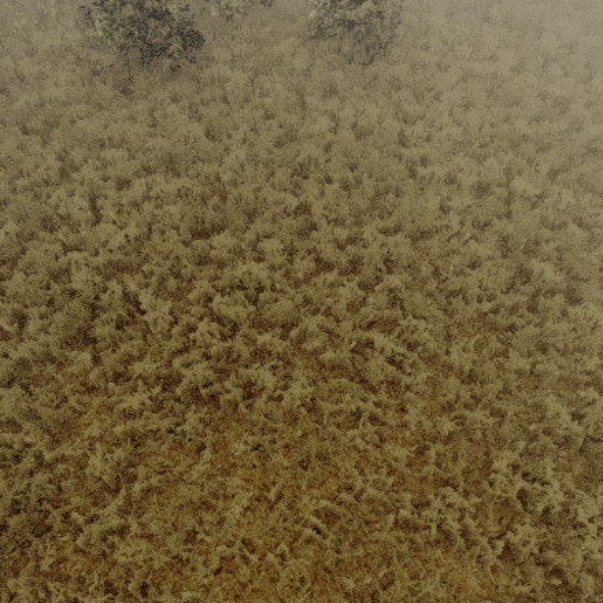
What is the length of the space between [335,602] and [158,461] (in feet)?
10.3

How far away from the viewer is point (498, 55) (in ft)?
44.2

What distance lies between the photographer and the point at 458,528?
5.87 m

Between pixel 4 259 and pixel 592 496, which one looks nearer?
pixel 592 496

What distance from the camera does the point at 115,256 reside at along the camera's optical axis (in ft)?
28.2

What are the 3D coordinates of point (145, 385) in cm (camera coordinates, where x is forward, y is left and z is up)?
(702, 254, -139)

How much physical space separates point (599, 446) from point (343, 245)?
566 cm

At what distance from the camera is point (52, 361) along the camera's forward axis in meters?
7.48

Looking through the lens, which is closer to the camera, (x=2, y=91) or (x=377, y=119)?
(x=377, y=119)

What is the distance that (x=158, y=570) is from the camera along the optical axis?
227 inches

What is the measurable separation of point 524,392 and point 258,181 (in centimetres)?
688

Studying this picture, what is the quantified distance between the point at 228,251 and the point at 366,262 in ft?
9.14

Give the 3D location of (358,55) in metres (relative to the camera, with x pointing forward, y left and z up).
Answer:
(12.81, -1.58, 6.91)

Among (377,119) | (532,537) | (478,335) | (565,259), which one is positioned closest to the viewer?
(532,537)

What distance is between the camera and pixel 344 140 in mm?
10237

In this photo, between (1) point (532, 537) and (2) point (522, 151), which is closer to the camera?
(1) point (532, 537)

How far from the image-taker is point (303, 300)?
847 cm

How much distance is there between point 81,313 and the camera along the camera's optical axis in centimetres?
749

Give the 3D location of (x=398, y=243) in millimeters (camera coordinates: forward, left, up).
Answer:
(9032, -1946, 1159)

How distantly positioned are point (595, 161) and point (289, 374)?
349 inches

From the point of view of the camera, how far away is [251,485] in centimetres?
645

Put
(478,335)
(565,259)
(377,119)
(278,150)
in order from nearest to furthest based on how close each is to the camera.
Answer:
(478,335) < (565,259) < (278,150) < (377,119)

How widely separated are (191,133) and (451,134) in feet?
20.5
